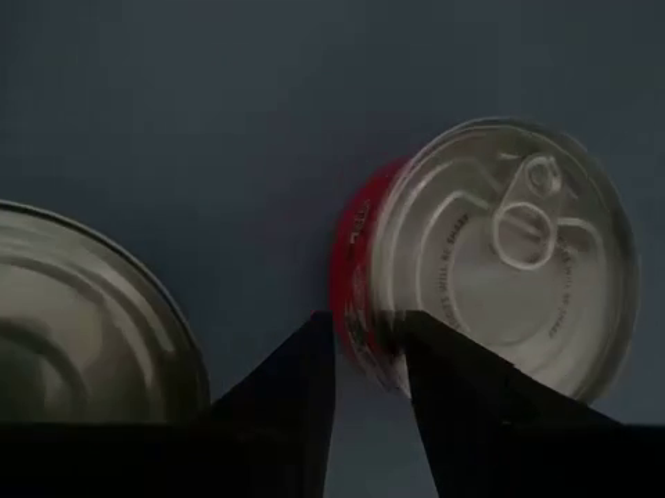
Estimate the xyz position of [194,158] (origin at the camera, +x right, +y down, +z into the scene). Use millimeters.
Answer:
(-38, -25, 124)

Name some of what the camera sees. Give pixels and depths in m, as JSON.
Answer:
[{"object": "pull-tab lid", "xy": [502, 249], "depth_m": 0.114}]

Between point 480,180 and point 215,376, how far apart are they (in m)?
0.088

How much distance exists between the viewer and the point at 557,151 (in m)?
0.121

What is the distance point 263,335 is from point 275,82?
7.4 centimetres

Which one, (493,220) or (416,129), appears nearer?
(493,220)

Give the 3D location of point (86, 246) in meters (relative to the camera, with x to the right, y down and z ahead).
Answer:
(-0.047, 0.000, 0.086)

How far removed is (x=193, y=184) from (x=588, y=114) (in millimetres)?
152

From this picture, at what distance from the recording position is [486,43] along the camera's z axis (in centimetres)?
16.1

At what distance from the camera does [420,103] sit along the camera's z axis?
5.91 inches

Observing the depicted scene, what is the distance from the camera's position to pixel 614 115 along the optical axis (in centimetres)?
18.1

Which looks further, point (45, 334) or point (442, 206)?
point (442, 206)

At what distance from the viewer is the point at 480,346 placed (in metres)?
0.083

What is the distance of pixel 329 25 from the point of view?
0.140m

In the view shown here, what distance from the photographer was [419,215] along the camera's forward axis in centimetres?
11.0

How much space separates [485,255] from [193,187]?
80 millimetres

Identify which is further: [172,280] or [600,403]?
[600,403]

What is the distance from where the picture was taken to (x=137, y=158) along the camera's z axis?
0.119 metres
